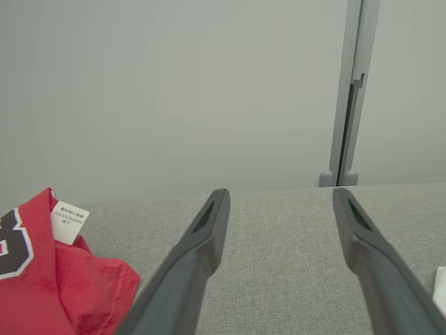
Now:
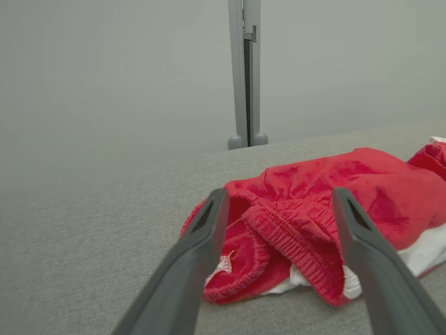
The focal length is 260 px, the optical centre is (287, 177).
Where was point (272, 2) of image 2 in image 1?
[382, 53]
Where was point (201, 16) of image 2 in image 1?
[317, 64]
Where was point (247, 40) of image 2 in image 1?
[352, 85]
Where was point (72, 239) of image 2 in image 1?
[221, 250]
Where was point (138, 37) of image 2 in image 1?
[262, 80]
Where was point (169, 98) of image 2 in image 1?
[277, 133]
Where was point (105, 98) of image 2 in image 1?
[226, 128]
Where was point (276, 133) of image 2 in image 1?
[366, 173]
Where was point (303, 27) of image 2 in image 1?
[408, 76]
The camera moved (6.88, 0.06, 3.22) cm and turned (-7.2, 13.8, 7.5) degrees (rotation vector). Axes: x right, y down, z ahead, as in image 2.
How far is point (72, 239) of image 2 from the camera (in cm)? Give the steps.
Same point in image 1: (221, 250)
Lens distortion: too large to triangulate
Depth by eye ≈ 22.6 cm
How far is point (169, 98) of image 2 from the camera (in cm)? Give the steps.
Same point in image 1: (277, 133)
Lens distortion: small
With the camera's turn undone = (277, 133) rotated by (7.2, -13.8, -7.5) degrees = (203, 102)
Parallax in x = 203 − 169 = 34 px
Pixels from centre = 203 − 287 = -84 px
Depth = (focal length × move right − pixels from centre × move ahead) / parallax = (260 × 6.88 − (-84) × 3.22) / 34 = (1788.8 − (-270.48)) / 34 = 2059.28 / 34 = 60.6 cm
